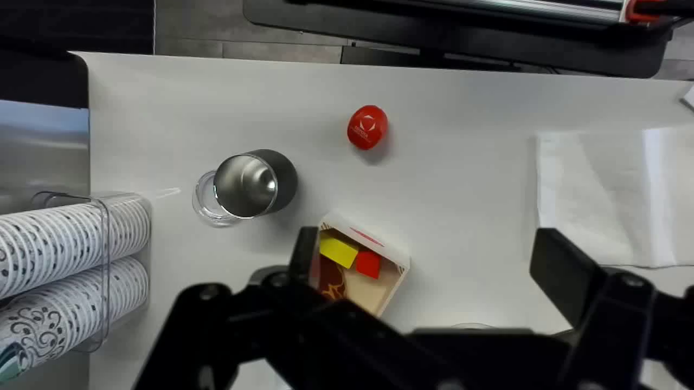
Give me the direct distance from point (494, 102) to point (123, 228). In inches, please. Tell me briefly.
I'd say 21.5 in.
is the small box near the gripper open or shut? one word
Open
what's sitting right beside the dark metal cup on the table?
A round clear plastic or glass piece is next to the cup, partly tucked under its edge.
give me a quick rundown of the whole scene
A white tabletop holds a dark metal cup with a clear round piece beside it, a small red object, and an open box with yellow and red blocks inside. Stacks of patterned paper cups are on the left and a white sheet or cloth lies on the right. Black gripper fingers reach in from the bottom, and a dark piece of equipment with a shiny metal bar runs along the top.
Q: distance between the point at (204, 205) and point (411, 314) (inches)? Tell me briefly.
About 13.9 in apart.
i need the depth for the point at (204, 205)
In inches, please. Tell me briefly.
23.9 in, roughly.
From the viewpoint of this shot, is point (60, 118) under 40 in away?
yes
